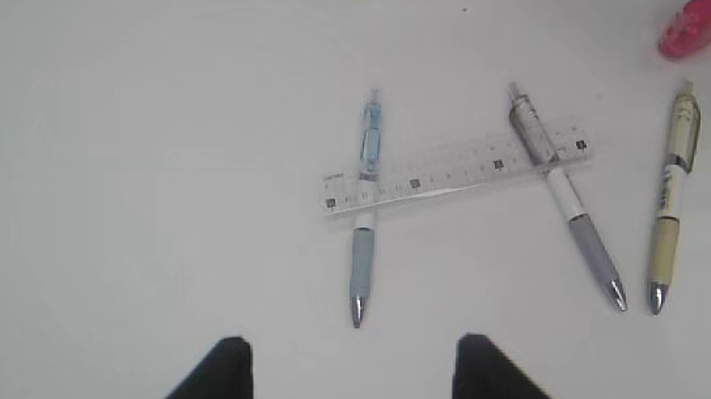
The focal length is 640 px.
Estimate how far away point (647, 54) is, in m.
0.412
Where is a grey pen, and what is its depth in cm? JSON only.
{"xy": [529, 128], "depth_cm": 38.4}
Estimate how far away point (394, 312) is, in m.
0.355
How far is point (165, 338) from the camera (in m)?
0.355
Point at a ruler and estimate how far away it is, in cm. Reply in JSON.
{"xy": [445, 169], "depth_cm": 37.4}
